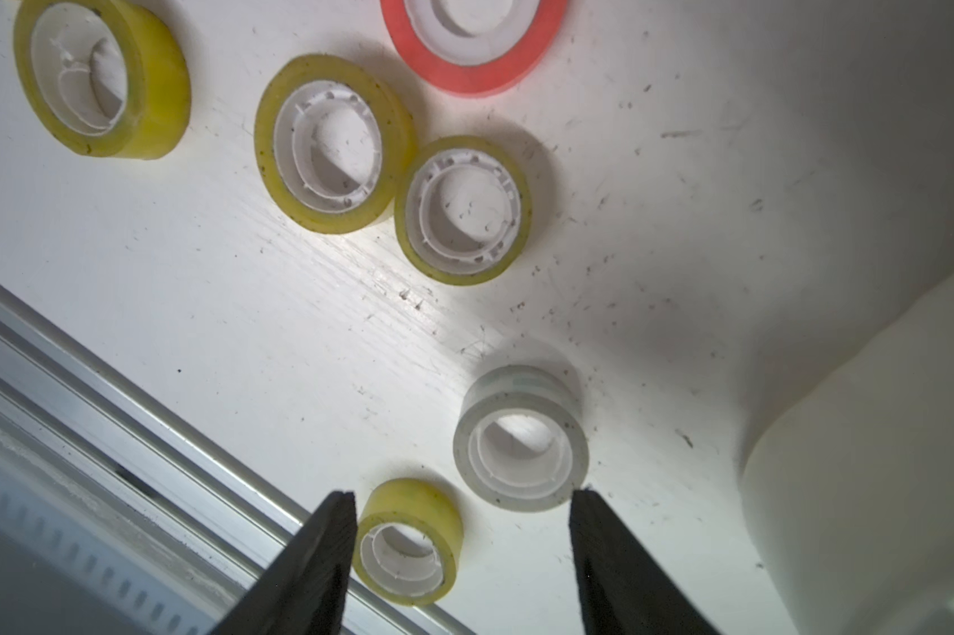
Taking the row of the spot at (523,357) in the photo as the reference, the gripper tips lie below it.
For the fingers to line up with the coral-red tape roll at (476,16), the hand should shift 0.4 cm to the right.
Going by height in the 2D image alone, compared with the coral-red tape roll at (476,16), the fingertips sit lower.
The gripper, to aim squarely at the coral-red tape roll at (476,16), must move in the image up.
